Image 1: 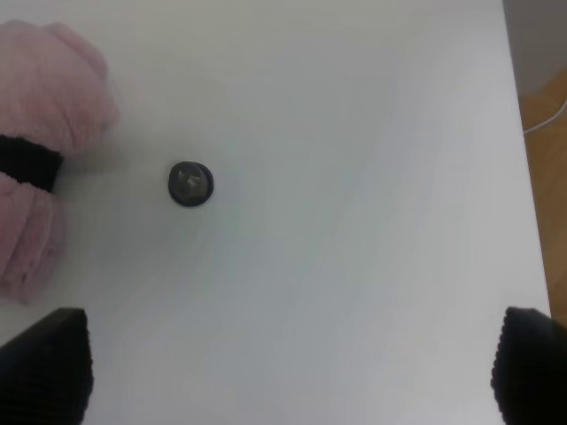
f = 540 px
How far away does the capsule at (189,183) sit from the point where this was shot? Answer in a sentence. The photo places the capsule at (189,183) at a depth of 39.5 cm.
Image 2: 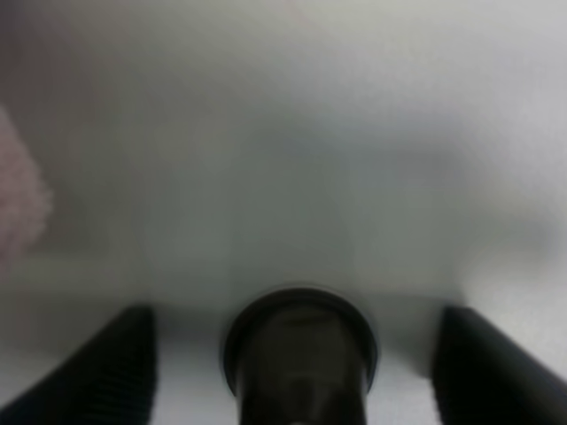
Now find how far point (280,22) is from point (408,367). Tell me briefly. The distance of point (408,367) from point (280,22) is about 7.1 cm.
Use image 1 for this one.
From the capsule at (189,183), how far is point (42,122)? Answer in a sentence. Measured in 3D, the distance from the capsule at (189,183) to point (42,122) is 10.4 cm.
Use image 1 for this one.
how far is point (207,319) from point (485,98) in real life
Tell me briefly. The distance from point (485,98) to point (207,319) is 28.9 cm.
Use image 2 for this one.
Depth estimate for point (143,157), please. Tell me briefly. From the lens, point (143,157) is about 11.4 cm away.
